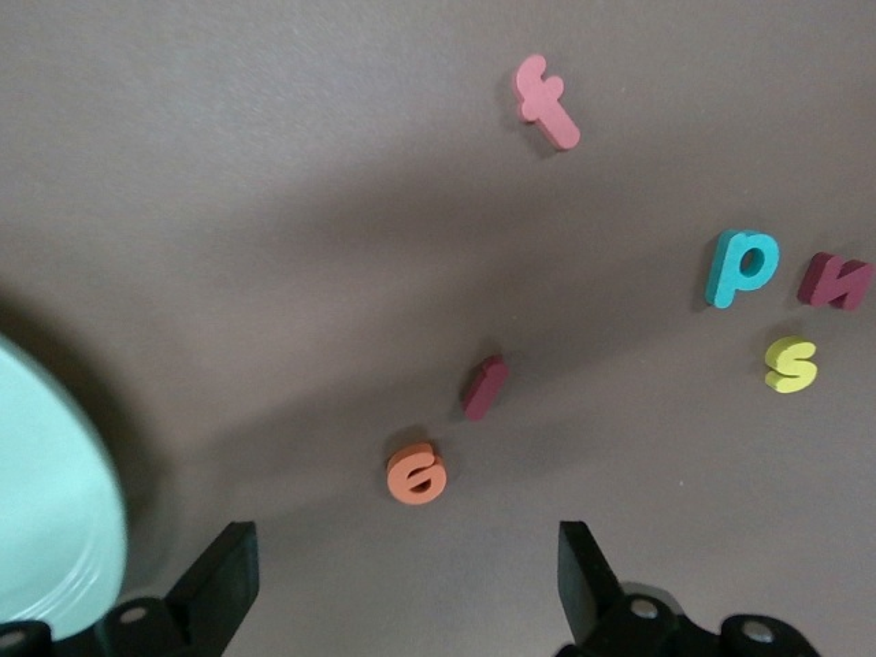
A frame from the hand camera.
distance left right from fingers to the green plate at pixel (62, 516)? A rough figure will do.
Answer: Relative to the jaws, the side-to-side position of the green plate is 0.14 m left.
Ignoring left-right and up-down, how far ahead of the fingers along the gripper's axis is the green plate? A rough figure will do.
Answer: The axial distance from the jaws to the green plate is 0.04 m.
